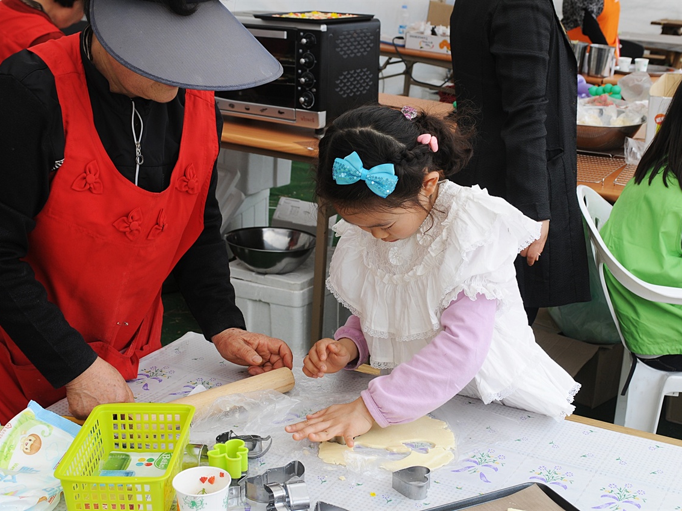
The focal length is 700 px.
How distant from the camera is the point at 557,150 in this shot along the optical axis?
2090 mm

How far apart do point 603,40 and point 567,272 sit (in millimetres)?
3506

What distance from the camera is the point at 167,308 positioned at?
11.9ft

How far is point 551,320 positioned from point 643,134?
3.11ft

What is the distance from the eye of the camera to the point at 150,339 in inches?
59.7

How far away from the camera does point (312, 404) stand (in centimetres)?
132

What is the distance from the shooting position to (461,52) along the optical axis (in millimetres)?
2084

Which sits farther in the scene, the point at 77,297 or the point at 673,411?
the point at 673,411

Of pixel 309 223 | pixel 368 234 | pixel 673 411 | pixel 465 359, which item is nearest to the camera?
pixel 465 359

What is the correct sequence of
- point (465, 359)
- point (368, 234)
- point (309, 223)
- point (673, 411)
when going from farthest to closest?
1. point (309, 223)
2. point (673, 411)
3. point (368, 234)
4. point (465, 359)

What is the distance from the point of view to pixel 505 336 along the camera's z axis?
1.29m

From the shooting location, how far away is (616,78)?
13.6 ft

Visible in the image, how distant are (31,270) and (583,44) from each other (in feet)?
12.4

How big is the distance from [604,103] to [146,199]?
256cm

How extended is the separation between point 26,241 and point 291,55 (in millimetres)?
1691

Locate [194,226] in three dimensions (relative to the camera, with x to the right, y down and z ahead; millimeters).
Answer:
(-297, -58, 1428)

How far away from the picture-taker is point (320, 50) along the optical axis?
2.56 meters

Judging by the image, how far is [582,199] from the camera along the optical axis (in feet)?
7.38

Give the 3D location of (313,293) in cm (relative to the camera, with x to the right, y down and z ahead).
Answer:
(-11, 15, 279)

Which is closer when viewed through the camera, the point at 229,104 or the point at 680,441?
the point at 680,441

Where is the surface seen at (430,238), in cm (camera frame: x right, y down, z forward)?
(17, -3, 129)

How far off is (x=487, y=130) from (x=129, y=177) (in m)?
1.22

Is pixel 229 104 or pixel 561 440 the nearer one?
pixel 561 440
